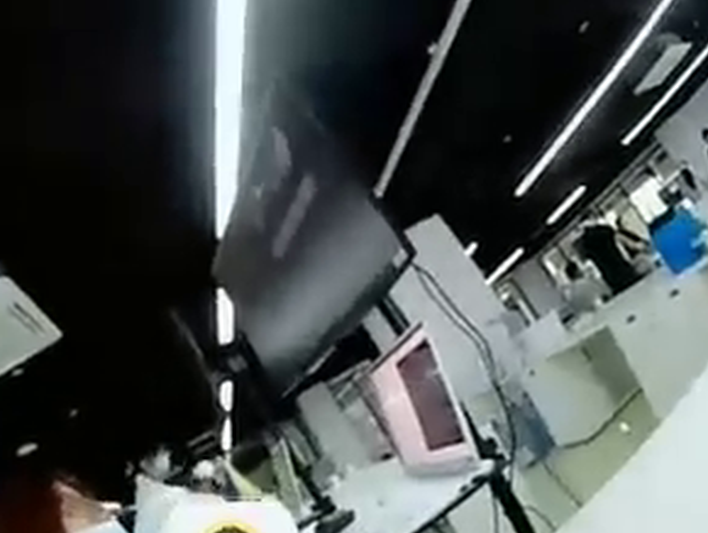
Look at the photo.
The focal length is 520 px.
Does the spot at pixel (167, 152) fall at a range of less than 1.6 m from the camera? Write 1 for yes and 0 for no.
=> 0
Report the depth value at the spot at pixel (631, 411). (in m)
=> 3.31 m
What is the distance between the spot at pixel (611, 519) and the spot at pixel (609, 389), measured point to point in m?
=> 3.39 m
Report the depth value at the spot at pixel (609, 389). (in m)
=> 3.50 m
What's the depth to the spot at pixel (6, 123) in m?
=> 1.75 m
